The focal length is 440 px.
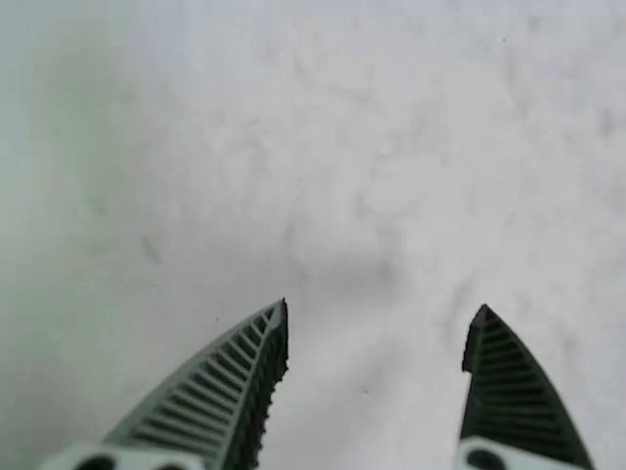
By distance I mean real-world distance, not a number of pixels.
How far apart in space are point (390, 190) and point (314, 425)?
0.08 metres

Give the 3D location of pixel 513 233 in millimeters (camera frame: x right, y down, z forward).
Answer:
(61, 1, 130)

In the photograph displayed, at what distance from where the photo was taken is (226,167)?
0.14 meters

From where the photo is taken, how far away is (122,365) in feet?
0.49

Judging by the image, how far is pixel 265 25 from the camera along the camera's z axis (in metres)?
0.14

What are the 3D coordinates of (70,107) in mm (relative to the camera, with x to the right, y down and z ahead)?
(-77, -41, 148)

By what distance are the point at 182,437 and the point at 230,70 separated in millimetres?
106

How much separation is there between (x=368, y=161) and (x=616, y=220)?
7.2cm

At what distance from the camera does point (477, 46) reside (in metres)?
0.13

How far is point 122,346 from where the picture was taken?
148mm

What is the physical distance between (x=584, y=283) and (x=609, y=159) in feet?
0.12

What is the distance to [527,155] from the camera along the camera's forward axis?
0.13 m

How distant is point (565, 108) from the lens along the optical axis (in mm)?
127

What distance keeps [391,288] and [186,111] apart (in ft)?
0.28

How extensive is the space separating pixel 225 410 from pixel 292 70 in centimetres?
9.9

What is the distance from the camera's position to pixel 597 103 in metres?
0.13

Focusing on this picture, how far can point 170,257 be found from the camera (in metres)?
0.14

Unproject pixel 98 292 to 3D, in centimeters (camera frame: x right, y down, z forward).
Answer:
(-6.8, 2.1, 14.9)
